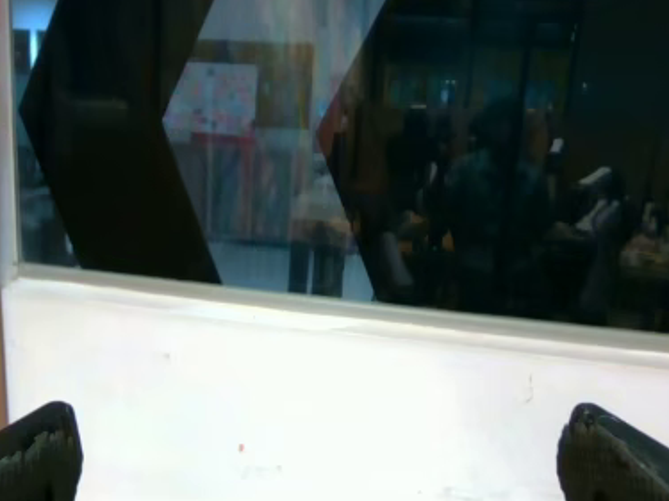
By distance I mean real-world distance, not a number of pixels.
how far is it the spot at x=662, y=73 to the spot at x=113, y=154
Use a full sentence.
The straight-line distance between the spot at x=662, y=73 and the spot at x=113, y=154 is 65.9 centimetres.
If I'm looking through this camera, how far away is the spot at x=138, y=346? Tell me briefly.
The depth of the spot at x=138, y=346 is 77.0 centimetres.
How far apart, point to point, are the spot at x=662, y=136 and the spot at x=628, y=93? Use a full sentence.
Measured in 3D, the distance from the spot at x=662, y=136 to the spot at x=628, y=93 is 6.0 centimetres.
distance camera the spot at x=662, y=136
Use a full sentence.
The distance between the lens and the spot at x=662, y=136 is 63.8 centimetres.
